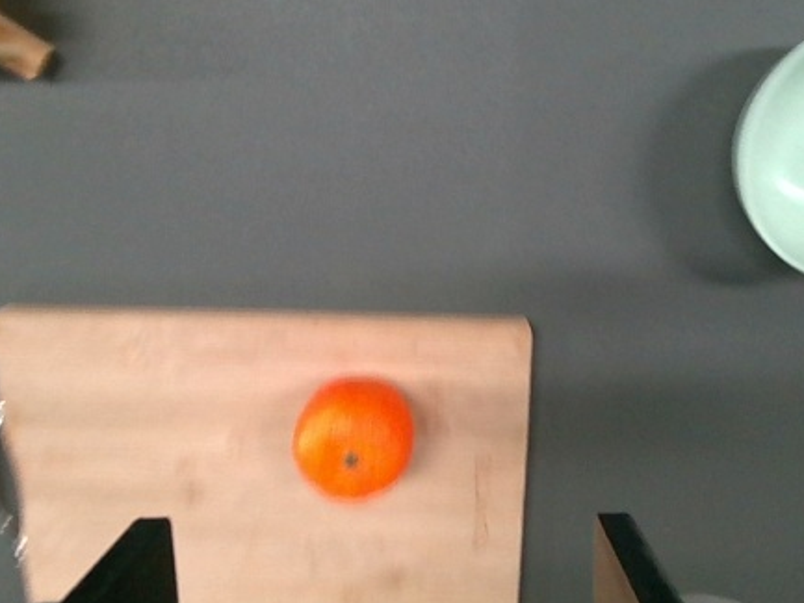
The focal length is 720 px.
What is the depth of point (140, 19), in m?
0.399
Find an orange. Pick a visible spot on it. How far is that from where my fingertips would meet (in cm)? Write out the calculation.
Where the fingertips would meet: at (387, 561), depth ≈ 16.4 cm
Orange: at (355, 429), depth ≈ 39.2 cm
Forward = object depth − fingertip depth = 39.2 − 16.4 = 22.8 cm
Right of the fingertips ≈ -3.2 cm
Down from the fingertips ≈ 1.4 cm
Distance = √(forward² + right² + down²) = √(22.8² + (-3.2)² + 1.4²) = 23.1 cm
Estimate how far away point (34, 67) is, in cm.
39.3
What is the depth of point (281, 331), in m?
0.432
